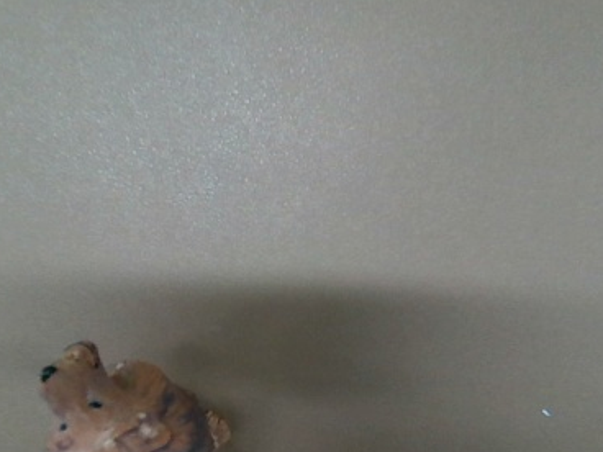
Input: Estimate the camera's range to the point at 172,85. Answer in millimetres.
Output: 190 millimetres.
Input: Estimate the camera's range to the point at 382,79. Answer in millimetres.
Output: 194 millimetres.
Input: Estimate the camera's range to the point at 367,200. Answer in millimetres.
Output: 195 millimetres.
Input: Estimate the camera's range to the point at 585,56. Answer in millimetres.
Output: 197 millimetres.
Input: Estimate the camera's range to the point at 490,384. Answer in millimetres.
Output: 199 millimetres.
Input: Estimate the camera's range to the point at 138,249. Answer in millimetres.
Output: 191 millimetres.
